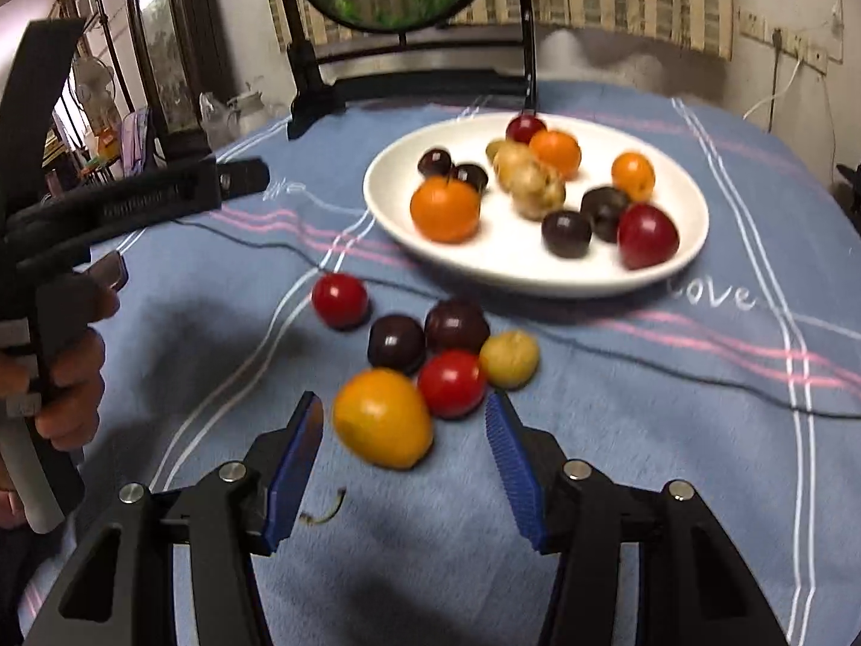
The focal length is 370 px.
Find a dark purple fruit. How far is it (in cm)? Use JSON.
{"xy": [397, 337], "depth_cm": 17.0}
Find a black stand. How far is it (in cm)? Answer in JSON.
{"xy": [316, 100], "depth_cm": 51.5}
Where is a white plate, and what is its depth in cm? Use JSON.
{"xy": [507, 253], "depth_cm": 22.3}
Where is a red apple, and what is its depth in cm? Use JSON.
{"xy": [647, 236], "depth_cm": 16.9}
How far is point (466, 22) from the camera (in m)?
0.748
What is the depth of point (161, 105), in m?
1.350
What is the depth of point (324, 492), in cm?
14.2
